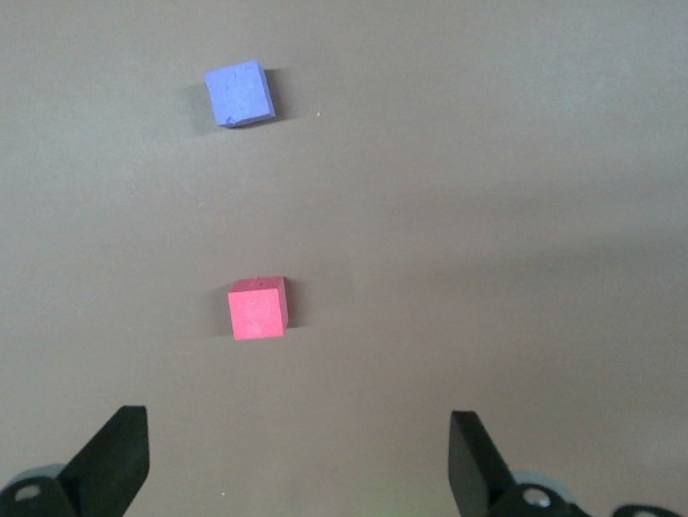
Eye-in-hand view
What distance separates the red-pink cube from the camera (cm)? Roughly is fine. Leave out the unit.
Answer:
61
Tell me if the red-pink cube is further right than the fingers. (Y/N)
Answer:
N.
